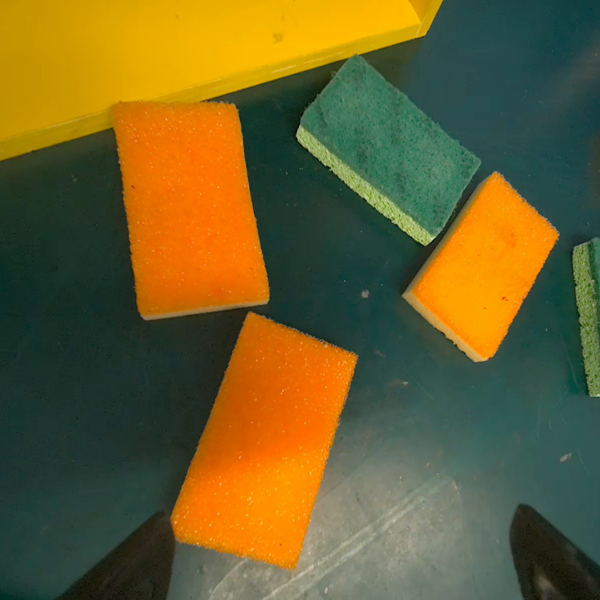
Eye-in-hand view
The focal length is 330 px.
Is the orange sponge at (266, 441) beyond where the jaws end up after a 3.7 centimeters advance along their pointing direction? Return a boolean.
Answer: true
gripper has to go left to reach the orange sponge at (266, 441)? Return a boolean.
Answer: true
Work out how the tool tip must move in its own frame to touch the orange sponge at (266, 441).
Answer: left 3.7 centimeters; down 4.2 centimeters; forward 7.7 centimeters
